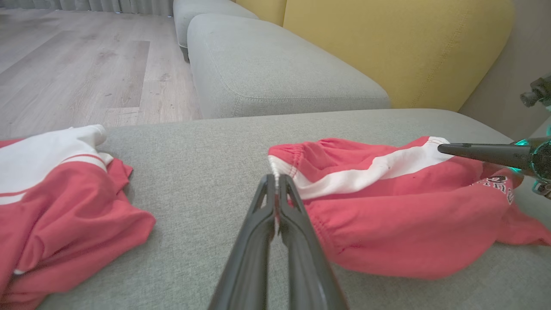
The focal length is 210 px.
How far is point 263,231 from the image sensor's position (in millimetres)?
75

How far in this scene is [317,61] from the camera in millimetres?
716

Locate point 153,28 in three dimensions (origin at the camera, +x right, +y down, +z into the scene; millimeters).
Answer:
(-1247, -1385, 2075)

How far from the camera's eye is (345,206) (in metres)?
0.128

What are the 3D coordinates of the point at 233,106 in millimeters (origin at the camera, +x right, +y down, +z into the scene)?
(-103, -142, 510)

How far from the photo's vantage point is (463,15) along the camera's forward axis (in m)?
0.541

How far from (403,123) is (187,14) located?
1516 mm

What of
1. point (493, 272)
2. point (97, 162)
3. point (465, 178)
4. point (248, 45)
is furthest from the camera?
point (248, 45)

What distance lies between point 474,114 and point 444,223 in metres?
0.925

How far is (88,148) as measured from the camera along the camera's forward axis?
165 millimetres

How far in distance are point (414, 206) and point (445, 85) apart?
74.7 centimetres

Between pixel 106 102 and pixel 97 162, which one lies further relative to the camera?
pixel 106 102

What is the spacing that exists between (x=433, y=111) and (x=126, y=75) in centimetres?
150.0

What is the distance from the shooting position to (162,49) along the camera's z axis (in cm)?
164.5

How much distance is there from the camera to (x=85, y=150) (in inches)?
6.37

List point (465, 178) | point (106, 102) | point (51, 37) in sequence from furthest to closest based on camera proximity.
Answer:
point (51, 37) > point (106, 102) > point (465, 178)

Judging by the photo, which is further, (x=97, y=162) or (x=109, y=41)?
(x=109, y=41)

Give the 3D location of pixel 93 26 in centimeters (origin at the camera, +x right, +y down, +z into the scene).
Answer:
(-170.3, -129.5, 186.1)

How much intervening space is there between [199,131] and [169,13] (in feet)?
10.892

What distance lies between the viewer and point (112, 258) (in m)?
0.140

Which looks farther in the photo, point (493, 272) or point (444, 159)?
point (444, 159)

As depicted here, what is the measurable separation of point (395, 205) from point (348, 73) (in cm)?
67.9

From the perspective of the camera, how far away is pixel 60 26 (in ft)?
5.735
